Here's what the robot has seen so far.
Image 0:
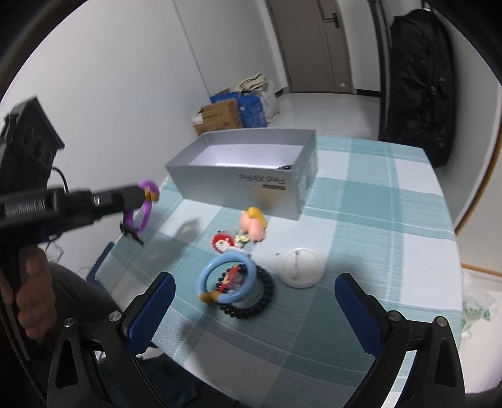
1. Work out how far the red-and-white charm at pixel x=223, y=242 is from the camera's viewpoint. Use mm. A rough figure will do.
~185 mm
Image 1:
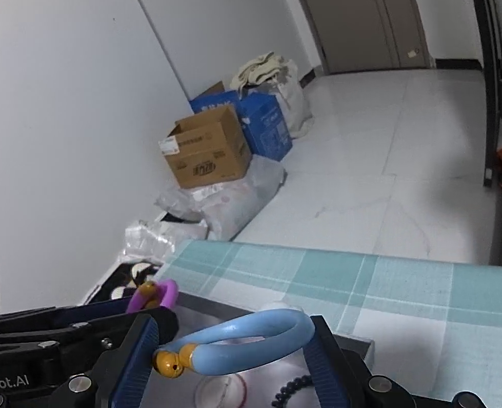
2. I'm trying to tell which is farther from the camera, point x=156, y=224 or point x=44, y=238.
Point x=156, y=224
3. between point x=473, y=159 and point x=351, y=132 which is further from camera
Point x=351, y=132
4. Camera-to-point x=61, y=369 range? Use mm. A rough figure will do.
~83 mm
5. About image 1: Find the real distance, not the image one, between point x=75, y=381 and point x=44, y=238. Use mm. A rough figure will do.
~947 mm
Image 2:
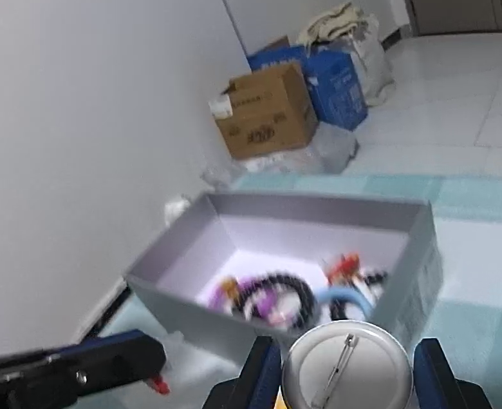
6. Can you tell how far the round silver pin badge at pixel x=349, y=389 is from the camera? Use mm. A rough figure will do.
~108 mm
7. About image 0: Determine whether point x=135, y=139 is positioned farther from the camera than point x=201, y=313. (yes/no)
Yes
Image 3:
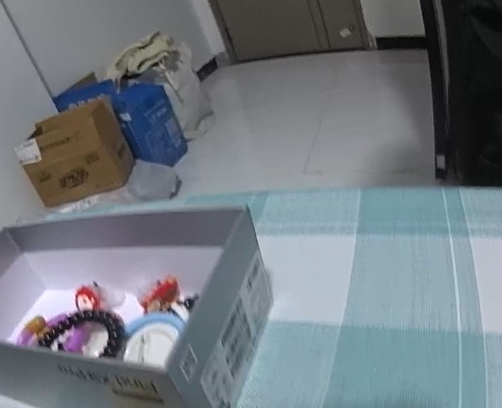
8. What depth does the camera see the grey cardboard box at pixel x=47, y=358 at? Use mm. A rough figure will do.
~143 mm
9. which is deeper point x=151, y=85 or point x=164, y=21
Point x=164, y=21
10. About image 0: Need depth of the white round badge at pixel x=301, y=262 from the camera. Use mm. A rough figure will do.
~163 mm
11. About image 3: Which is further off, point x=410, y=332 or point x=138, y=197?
Point x=138, y=197
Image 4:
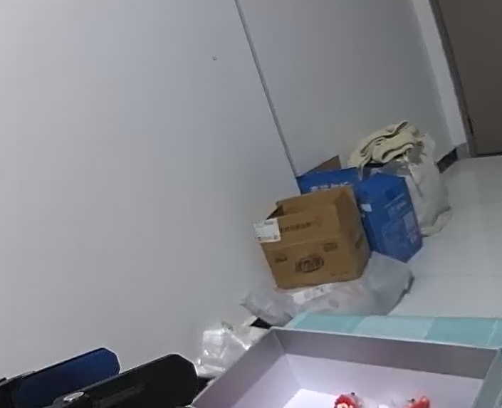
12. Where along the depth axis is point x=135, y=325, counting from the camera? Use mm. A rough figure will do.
~1050 mm
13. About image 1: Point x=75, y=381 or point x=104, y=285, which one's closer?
Point x=75, y=381
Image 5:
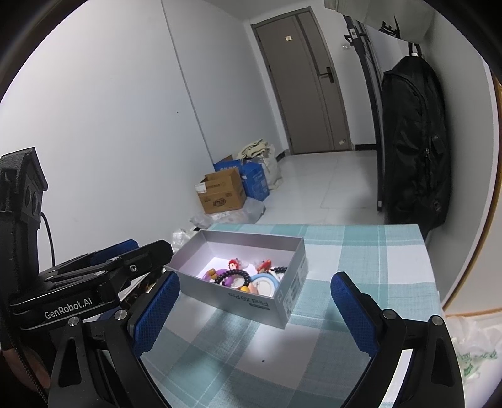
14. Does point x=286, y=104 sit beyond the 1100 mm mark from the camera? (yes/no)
Yes
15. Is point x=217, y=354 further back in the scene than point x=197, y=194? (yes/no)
No
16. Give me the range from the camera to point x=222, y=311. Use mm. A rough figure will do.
~236 mm
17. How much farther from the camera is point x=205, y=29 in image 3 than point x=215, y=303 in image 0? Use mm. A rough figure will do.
2257 mm
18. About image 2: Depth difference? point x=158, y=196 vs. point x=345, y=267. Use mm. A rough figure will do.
~911 mm
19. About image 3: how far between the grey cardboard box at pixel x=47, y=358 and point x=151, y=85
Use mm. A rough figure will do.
~1332 mm
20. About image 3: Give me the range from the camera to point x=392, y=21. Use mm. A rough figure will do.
~2116 mm
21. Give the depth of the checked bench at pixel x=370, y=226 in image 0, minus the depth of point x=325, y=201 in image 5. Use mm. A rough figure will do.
-1075 mm
